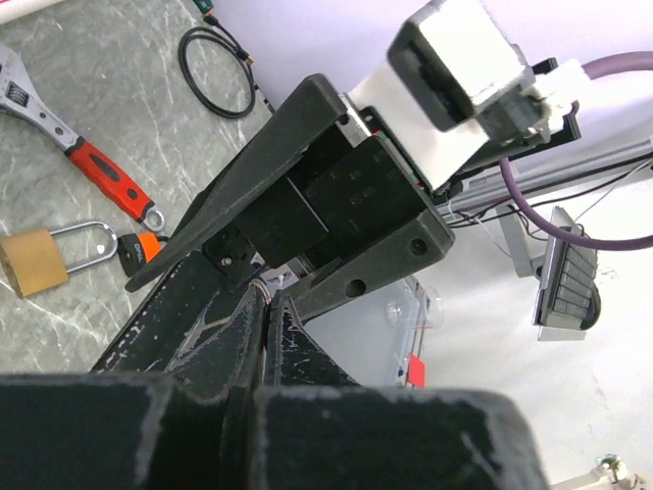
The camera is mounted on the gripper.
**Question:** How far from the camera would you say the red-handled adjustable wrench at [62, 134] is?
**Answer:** About 43.9 cm

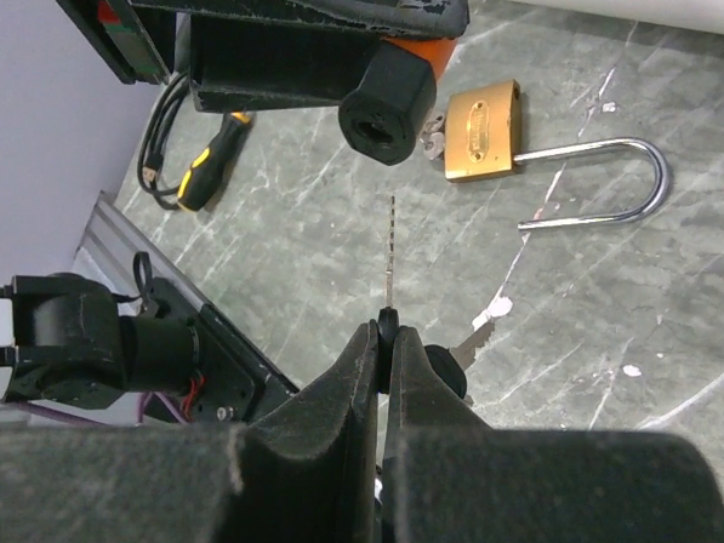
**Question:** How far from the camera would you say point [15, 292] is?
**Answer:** About 36.8 cm

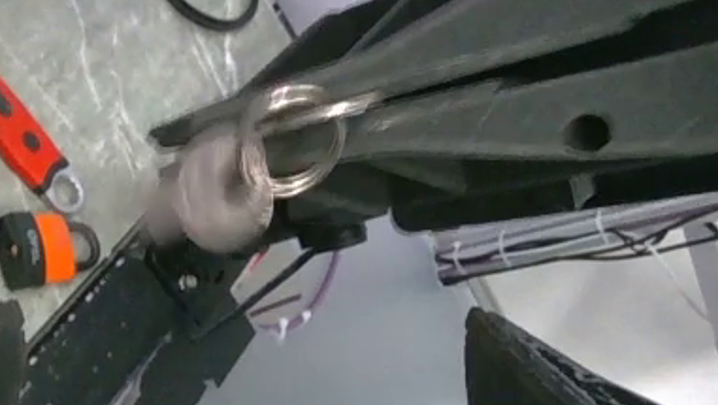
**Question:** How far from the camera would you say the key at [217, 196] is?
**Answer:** About 14.9 cm

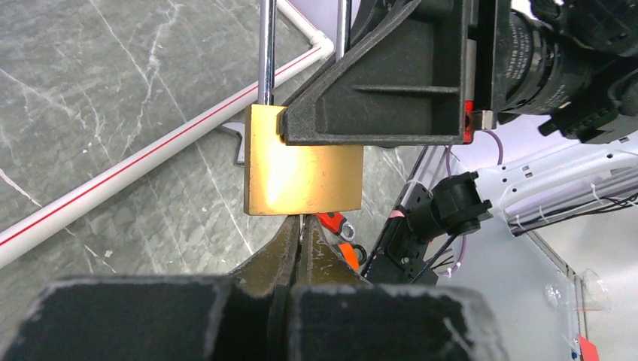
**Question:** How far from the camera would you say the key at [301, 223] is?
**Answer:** About 12.7 cm

